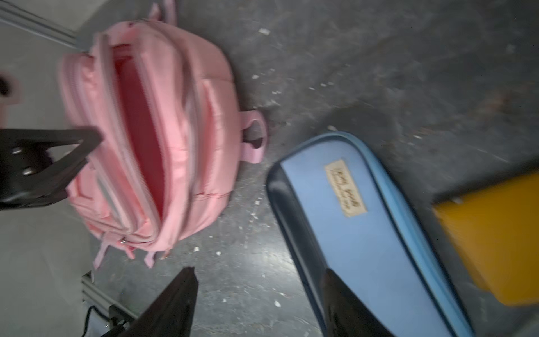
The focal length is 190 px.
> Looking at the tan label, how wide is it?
2.0 cm
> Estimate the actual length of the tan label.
5.3 cm
